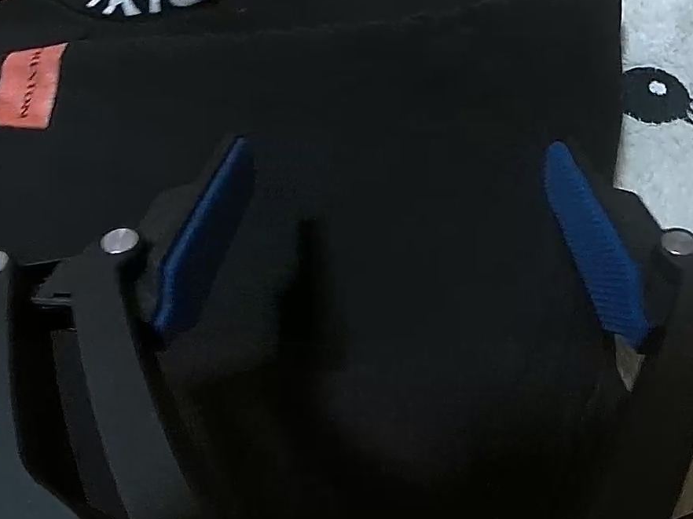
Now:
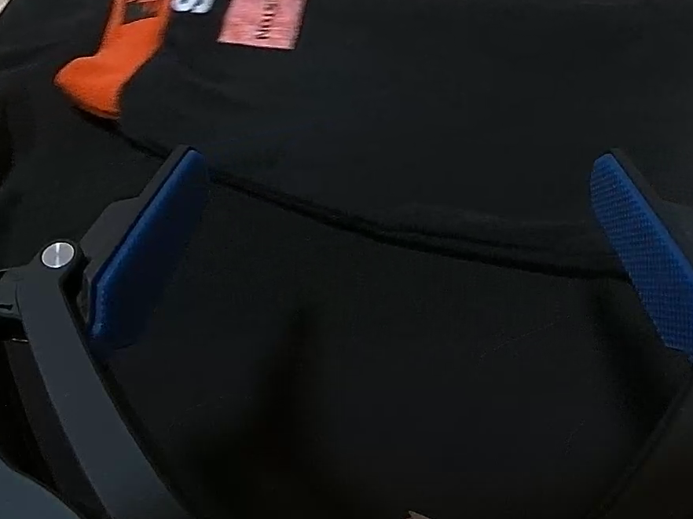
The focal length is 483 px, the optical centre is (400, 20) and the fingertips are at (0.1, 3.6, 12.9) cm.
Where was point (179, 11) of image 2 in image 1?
out of view
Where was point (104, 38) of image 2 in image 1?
out of view
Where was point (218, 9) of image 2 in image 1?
out of view
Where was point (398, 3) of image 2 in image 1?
[152, 53]
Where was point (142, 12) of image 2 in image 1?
out of view
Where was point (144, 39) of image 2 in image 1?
out of view
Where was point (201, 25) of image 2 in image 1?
out of view
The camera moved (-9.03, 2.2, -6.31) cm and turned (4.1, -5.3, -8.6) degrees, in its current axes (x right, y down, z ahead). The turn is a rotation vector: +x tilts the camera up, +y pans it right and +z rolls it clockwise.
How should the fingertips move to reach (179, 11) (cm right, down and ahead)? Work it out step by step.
Same point in image 1: out of view, so can't triangulate
Estimated depth ≈ 24.9 cm
Right of the camera ≈ -12.3 cm
Down from the camera ≈ -0.5 cm
From the fingertips = (right, down, depth) - fingertips = (-12.3, -0.5, 24.9) - (0.1, 3.6, 12.9) = (-12.4, -4.1, 12.0) cm
Between the fingers? no
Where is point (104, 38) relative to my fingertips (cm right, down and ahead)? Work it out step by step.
Same point in image 1: out of view, so can't triangulate
Estimated depth ≈ 24.9 cm
Right of the camera ≈ -17.6 cm
Down from the camera ≈ 1.0 cm
From the fingertips = (right, down, depth) - fingertips = (-17.6, 1.0, 24.9) - (0.1, 3.6, 12.9) = (-17.7, -2.6, 12.0) cm
Between the fingers? no
